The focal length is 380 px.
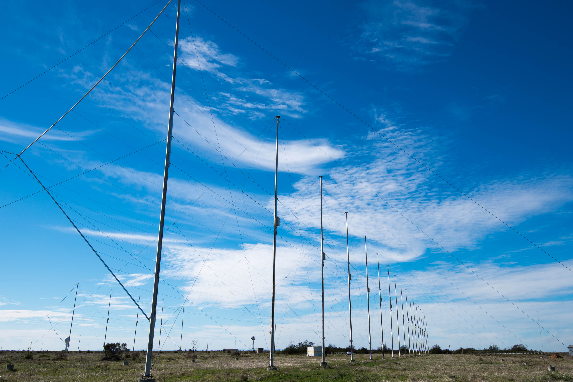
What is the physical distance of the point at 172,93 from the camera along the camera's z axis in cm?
2217

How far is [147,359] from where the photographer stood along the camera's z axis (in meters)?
18.8

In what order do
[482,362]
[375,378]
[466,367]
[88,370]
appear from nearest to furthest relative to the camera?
[375,378] < [88,370] < [466,367] < [482,362]

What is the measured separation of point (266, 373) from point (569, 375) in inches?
1025

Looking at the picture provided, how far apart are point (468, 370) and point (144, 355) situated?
202 feet

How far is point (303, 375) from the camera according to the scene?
96.6 feet

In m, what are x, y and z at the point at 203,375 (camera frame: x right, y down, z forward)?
(-6.00, 13.46, 28.16)

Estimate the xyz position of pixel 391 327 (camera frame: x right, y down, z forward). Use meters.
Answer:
(20.74, 26.83, 74.45)

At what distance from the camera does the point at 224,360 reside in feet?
182

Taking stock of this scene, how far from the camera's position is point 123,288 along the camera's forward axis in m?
18.1

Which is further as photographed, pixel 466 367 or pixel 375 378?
pixel 466 367

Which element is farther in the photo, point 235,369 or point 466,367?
point 466,367

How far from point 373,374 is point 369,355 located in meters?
32.7

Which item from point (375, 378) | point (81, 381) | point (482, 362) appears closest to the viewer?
point (81, 381)

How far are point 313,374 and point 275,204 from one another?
14783 millimetres

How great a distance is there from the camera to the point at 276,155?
38001mm

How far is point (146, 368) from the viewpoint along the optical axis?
18.6m

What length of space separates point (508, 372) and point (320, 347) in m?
46.6

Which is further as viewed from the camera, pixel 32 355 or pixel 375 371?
pixel 32 355

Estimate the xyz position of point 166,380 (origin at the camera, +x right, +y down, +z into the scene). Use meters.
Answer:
(-7.59, 12.02, 24.62)

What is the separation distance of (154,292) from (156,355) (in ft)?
225

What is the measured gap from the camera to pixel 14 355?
72.0 metres

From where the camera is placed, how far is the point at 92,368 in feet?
119
